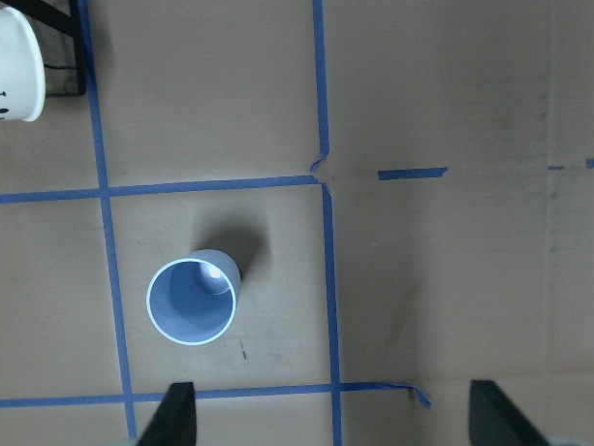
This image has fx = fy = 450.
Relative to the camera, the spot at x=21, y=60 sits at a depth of 358 mm.
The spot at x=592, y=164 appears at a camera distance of 473 mm.
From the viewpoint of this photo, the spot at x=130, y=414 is 524 mm away.
